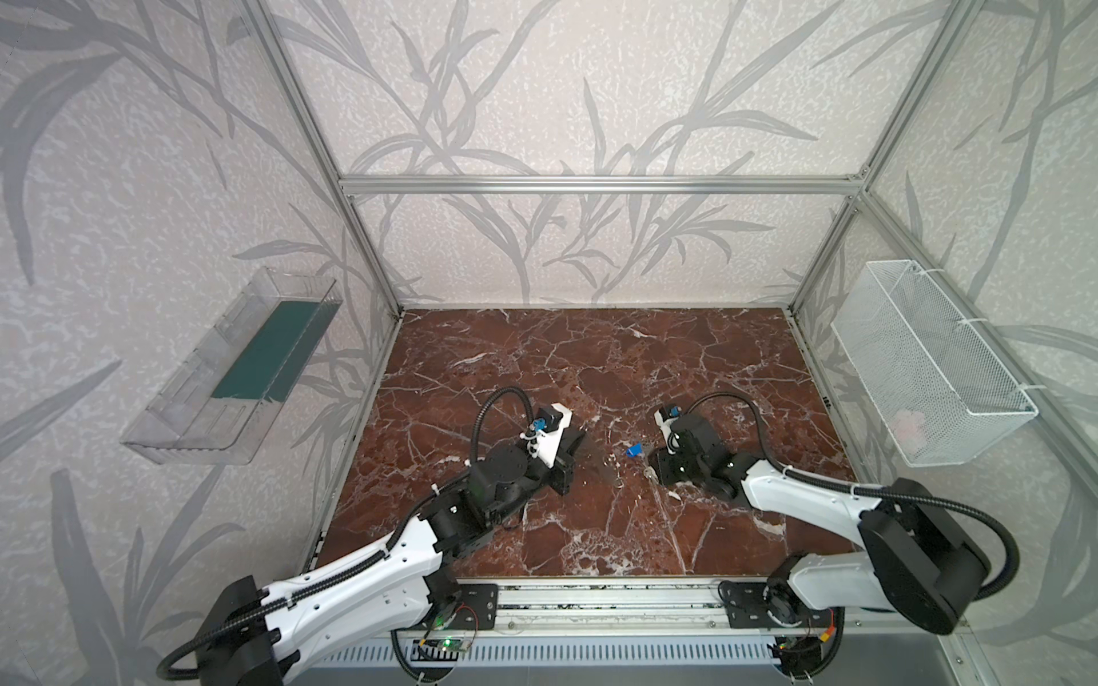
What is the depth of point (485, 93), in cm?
83.7
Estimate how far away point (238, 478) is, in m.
0.714
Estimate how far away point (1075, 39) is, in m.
0.584
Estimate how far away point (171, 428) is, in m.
0.592
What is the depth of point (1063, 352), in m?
0.596
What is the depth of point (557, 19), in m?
0.745
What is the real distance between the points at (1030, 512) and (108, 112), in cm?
138.0
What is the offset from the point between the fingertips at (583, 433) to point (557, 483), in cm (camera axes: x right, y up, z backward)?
-4.1, -6.2, 7.6
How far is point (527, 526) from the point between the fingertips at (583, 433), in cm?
26.4
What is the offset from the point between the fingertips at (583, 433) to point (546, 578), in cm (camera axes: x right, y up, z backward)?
-6.7, -28.6, -5.9
